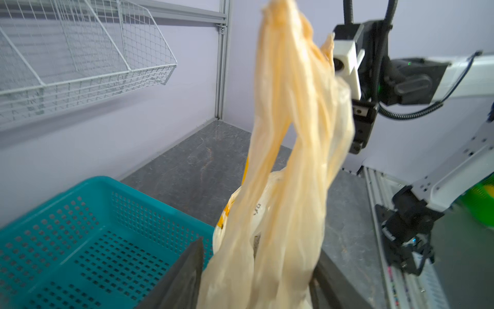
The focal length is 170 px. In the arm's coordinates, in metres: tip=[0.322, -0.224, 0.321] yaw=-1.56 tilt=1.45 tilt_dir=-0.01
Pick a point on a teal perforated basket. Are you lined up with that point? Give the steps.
Teal perforated basket: pixel (88, 252)
Spot straight below the gripper: below the picture
Offset right in the picture ≈ -0.285 m
Offset up in the picture ≈ 0.139 m
Picture right, in the arm's axes = (cos(yaw), sin(yaw)) = (cos(-1.56), sin(-1.56)) = (0.011, -1.000)
Picture up, in the arm's axes = (-sin(yaw), cos(yaw)) = (1.000, 0.011)
Move = offset right × picture right + offset up × picture up = -0.285 × (0.011, -1.000) + 0.139 × (1.000, 0.011) = (0.136, 0.287) m
Goal = tip + move = (0.322, -0.224) + (0.136, 0.287) = (0.458, 0.063) m
Distance to move = √(0.136² + 0.287²) = 0.318 m
Lined up (within 0.02 m)? 0.318 ≥ 0.02, so no
